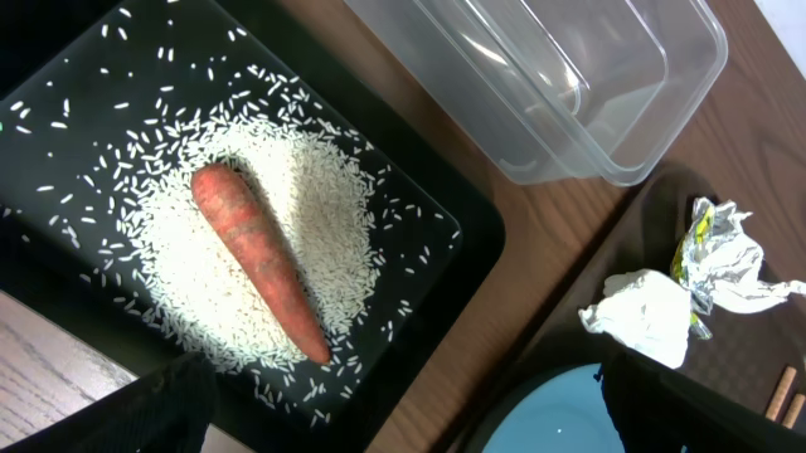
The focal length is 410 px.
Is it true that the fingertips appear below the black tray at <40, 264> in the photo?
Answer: yes
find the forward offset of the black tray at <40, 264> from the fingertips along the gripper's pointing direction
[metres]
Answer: 0.107
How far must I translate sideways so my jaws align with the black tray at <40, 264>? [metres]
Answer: 0.187 to the left
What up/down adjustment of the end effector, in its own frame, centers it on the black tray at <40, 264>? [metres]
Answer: 0.037 down
